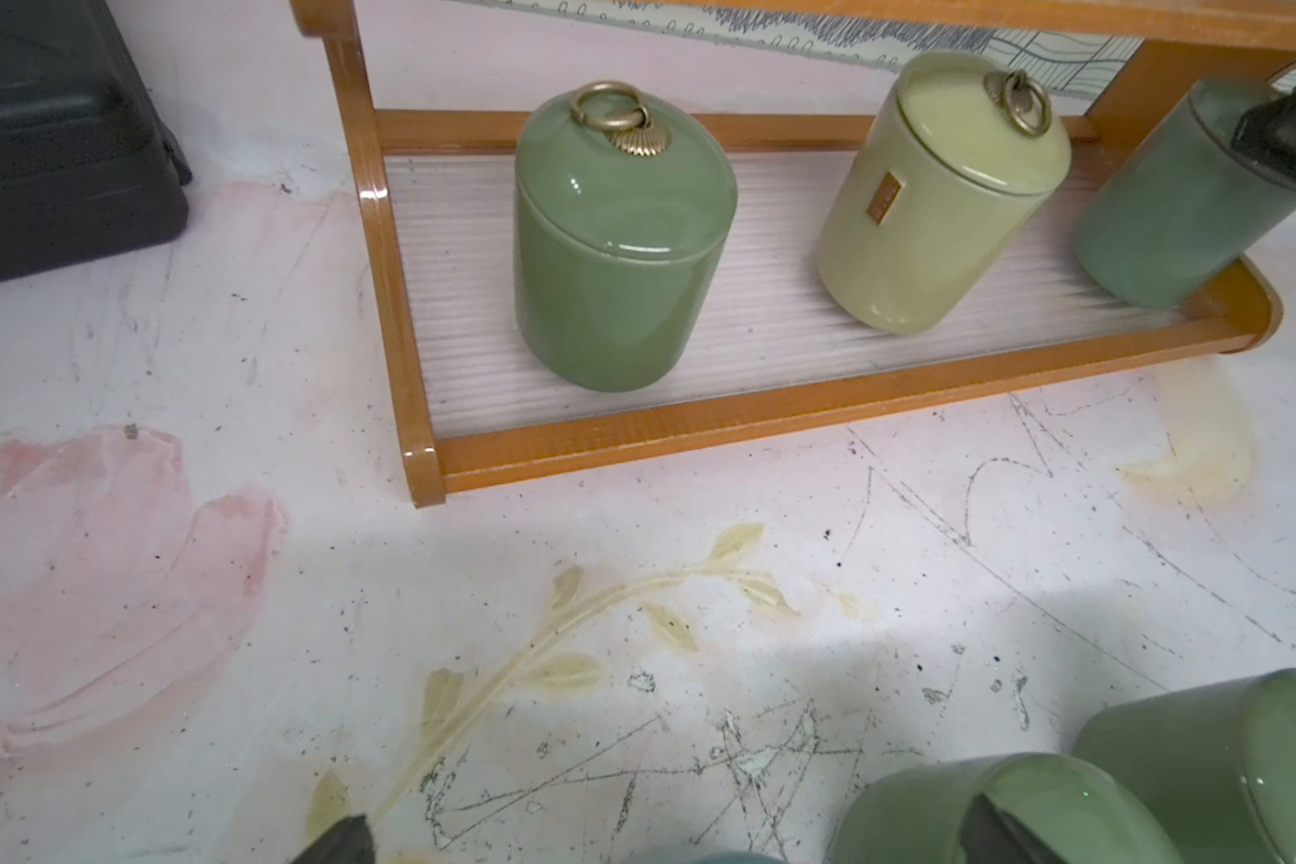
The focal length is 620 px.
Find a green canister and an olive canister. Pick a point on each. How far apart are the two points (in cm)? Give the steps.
Green canister: pixel (1190, 202), depth ≈ 31.8 cm
Olive canister: pixel (963, 160), depth ≈ 23.7 cm
Difference in the image plane ≈ 15.7 cm
Depth difference = 31.8 - 23.7 = 8.1 cm
Straight-line distance = √(difference in the image plane² + depth difference²) = √(15.7² + 8.1²) = 17.7 cm
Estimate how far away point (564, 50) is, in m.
0.373
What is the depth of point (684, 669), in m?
0.236
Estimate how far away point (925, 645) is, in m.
0.264
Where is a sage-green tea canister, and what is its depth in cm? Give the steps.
Location: (622, 168)
Opposite edges: (516, 236), (726, 236)
Apparent size = 726 - 516 = 210 px
Real size ≈ 7.0 cm
Distance from the camera = focal length × real size / apparent size = 620 × 7.0 / 210 = 20.7 cm
